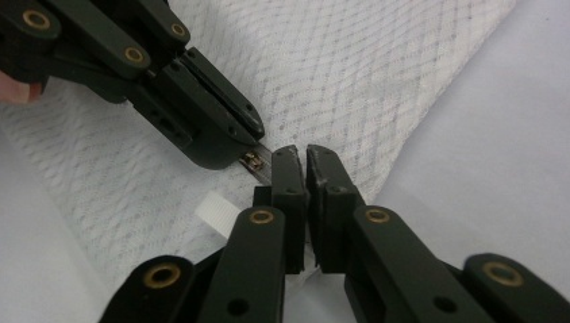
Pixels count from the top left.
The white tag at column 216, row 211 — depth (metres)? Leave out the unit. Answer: 0.105
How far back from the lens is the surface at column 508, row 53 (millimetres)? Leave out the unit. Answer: 131
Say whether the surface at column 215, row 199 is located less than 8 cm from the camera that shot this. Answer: No.
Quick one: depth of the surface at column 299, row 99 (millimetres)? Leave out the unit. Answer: 132
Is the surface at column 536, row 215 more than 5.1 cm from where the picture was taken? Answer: Yes.
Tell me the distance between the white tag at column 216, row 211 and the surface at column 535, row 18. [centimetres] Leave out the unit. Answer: 16.7
